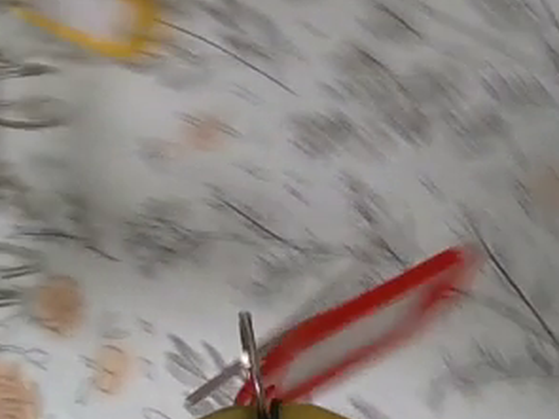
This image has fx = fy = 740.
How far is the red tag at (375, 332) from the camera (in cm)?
19.4
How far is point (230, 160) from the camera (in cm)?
21.9
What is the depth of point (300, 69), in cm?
21.8
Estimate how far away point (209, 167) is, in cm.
22.0
